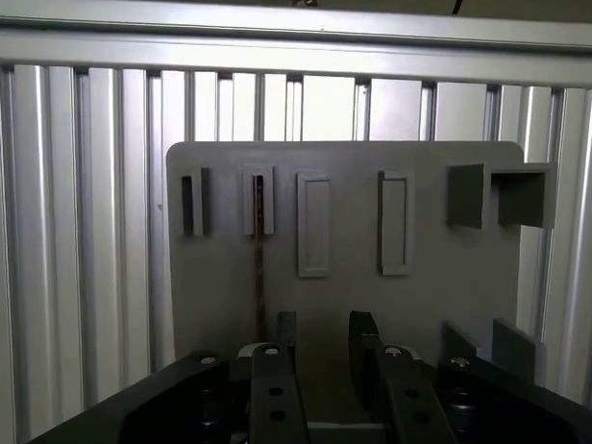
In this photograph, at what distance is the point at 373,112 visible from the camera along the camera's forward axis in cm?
22.0

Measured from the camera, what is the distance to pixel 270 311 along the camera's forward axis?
0.220 metres

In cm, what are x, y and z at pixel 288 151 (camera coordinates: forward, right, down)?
(21.1, -0.4, -3.9)

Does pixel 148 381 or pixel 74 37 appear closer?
pixel 148 381

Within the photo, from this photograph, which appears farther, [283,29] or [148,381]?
[283,29]

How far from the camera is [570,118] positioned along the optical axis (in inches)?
8.99

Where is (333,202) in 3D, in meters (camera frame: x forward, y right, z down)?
(0.215, 0.021, -0.011)

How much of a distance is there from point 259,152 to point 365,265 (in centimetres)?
8.8

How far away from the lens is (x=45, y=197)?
0.214 meters

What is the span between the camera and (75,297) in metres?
0.220

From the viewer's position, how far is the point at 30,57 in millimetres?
205

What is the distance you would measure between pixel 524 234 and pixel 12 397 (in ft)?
1.065

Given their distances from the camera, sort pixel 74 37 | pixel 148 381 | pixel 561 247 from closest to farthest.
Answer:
pixel 148 381
pixel 74 37
pixel 561 247

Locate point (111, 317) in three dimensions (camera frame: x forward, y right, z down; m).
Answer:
(0.222, -0.109, 0.057)

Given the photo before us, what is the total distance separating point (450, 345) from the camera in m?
0.221

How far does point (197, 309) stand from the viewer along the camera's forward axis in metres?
0.217

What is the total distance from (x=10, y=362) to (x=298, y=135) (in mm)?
216

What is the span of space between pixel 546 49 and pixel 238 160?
194 millimetres

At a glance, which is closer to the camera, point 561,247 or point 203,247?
point 203,247

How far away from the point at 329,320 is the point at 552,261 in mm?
145

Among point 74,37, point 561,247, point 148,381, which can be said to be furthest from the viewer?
point 561,247

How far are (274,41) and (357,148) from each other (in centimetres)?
7.8

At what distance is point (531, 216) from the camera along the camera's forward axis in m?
0.197
